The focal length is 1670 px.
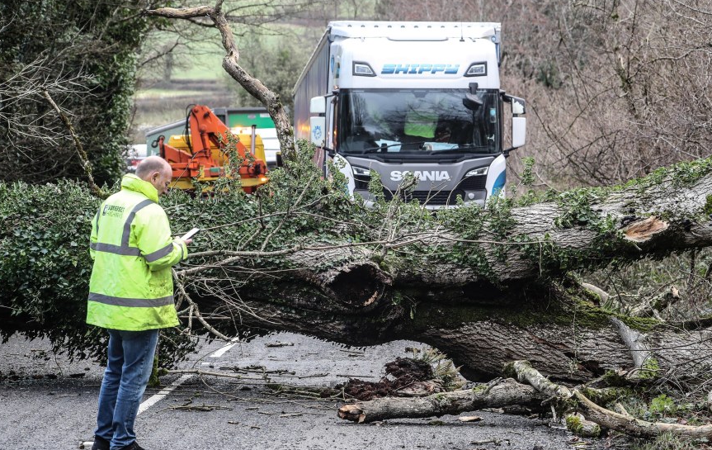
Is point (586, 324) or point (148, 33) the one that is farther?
point (148, 33)

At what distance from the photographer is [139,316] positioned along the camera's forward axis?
33.8 ft

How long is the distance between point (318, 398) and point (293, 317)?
0.93 metres

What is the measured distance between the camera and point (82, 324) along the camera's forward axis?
50.4ft

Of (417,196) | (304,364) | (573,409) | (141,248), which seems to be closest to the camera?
(141,248)

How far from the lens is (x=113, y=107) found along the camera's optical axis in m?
33.9

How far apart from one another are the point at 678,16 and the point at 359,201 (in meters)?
9.70

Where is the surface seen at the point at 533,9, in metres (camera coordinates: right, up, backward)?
(6.20, 7.53, -58.25)

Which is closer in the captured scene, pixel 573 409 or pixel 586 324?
pixel 573 409

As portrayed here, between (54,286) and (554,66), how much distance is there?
34.9m

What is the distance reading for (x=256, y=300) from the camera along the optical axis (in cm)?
1549

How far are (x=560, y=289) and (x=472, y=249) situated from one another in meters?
1.29

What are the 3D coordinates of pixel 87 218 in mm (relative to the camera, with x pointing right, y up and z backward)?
(-2465, 61, -15327)

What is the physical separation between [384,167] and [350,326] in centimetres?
998

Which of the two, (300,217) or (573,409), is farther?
(300,217)

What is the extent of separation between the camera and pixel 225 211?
623 inches

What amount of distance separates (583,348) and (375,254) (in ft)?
6.77

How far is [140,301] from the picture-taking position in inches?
406

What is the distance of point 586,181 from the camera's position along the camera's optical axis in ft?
92.4

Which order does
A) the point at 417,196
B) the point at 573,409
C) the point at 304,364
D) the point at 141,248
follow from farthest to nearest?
the point at 417,196 > the point at 304,364 > the point at 573,409 > the point at 141,248

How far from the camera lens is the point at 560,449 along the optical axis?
11.7 metres

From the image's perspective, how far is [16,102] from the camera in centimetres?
2394

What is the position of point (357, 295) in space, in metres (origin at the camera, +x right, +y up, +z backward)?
(0.01, -0.63, -14.92)
